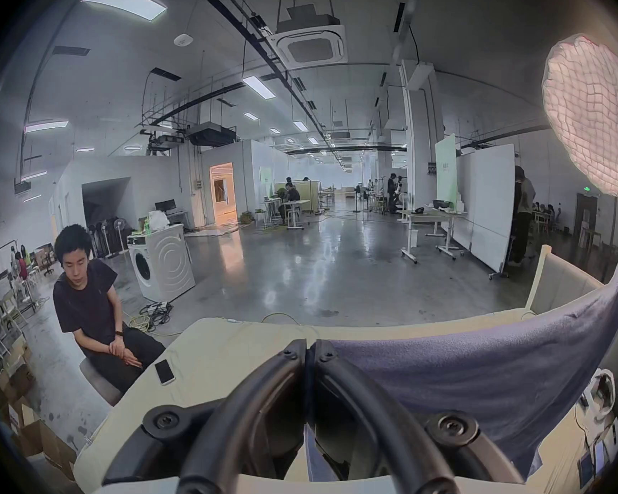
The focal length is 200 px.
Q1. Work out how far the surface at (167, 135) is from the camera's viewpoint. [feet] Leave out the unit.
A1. 16.5

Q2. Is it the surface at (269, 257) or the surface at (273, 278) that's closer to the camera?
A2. surface at (273, 278)

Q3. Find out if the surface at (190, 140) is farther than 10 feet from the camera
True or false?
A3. True

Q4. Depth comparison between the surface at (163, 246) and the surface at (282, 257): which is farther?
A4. surface at (282, 257)

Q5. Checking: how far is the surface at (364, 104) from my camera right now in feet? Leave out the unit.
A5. 19.6

